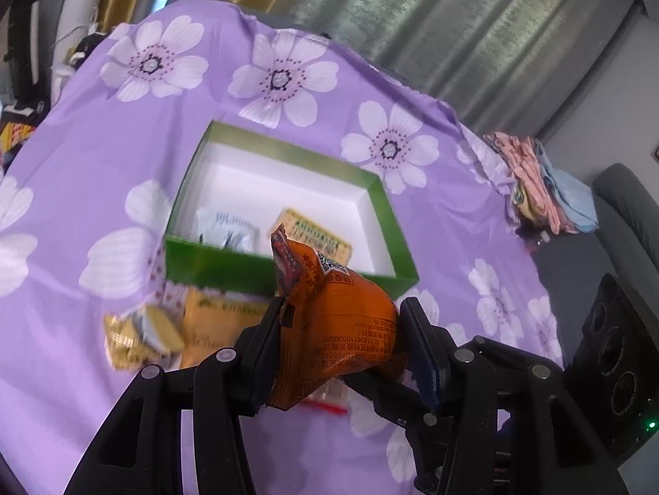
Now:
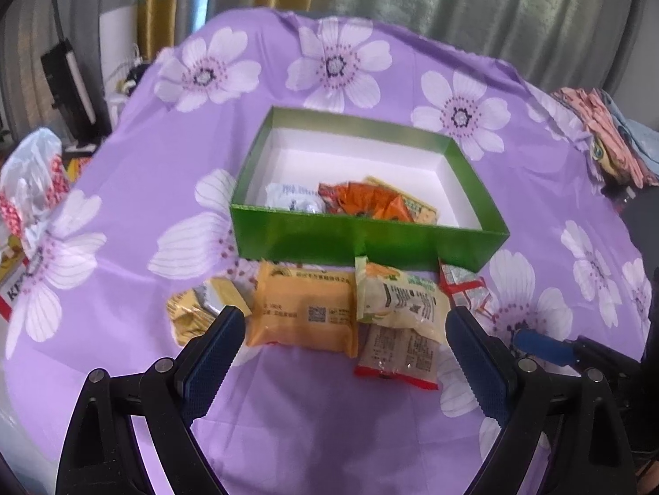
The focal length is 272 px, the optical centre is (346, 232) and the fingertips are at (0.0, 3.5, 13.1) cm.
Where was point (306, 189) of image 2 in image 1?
[238, 219]
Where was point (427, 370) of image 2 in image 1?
[338, 397]
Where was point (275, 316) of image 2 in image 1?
[204, 346]
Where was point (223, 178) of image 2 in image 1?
[154, 191]
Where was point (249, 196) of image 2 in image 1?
[182, 222]
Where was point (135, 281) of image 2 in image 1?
[67, 296]
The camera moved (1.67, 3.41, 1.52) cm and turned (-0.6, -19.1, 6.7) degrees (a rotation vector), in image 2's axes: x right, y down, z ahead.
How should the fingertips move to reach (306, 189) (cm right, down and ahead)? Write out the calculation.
In image 1: (238, 219)
Lens distortion: small
Without the rotation = (238, 219) rotated by (0.6, 19.1, -6.7) degrees = (333, 224)
Parallax in y = 224 - 189 = 35 px
Pixels from centre = 224 - 232 = -8 px
Depth = (focal length * move down - pixels from centre * move ahead) / parallax = (272 * 3.41 - (-8) * 1.52) / 35 = (927.52 - (-12.16)) / 35 = 939.68 / 35 = 26.8 cm
Right of the camera = (x - centre x) * depth / focal length = (306 - 346) * 26.8 / 272 = -3.9 cm
Down from the camera = (y - centre y) * depth / focal length = (189 - 232) * 26.8 / 272 = -4.2 cm
From the fingertips = (right, down, depth) - fingertips = (-3.9, -4.2, 26.8) - (0.0, 3.5, 13.1) = (-3.9, -7.7, 13.7) cm
Between the fingers? no
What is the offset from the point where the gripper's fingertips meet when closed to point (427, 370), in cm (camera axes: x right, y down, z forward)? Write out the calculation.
In image 1: (338, 397)
Lens distortion: too large to triangulate
Estimated depth ~ 19.3 cm
Right of the camera ~ 6.6 cm
Down from the camera ~ 11.2 cm
From the fingertips = (right, down, depth) - fingertips = (6.6, 11.2, 19.3) - (0.0, 3.5, 13.1) = (6.6, 7.7, 6.2) cm
Between the fingers? no
